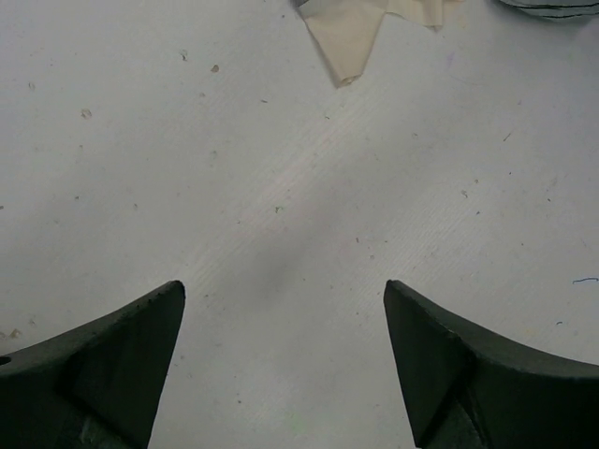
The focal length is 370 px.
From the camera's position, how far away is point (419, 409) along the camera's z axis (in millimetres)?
108

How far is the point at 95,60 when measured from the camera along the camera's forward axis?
0.944ft

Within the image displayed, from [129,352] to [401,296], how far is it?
87mm

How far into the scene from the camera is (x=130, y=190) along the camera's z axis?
28.9 cm

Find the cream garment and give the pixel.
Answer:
(351,37)

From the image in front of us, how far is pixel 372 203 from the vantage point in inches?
11.93

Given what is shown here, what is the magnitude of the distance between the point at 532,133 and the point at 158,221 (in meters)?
0.33

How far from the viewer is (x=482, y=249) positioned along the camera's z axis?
1.016 feet

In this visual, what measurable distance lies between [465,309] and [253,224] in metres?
0.19

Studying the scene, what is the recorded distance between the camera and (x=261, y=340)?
29.5cm

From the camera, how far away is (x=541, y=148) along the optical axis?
0.32 m

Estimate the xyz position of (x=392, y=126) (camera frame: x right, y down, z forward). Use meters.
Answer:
(0.073, -0.085, 0.306)

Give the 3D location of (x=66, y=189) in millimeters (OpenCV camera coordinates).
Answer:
(-188, -30, 285)

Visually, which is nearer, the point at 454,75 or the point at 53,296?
the point at 53,296

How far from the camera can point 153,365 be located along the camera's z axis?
11.6 cm

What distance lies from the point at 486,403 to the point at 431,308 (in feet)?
0.14
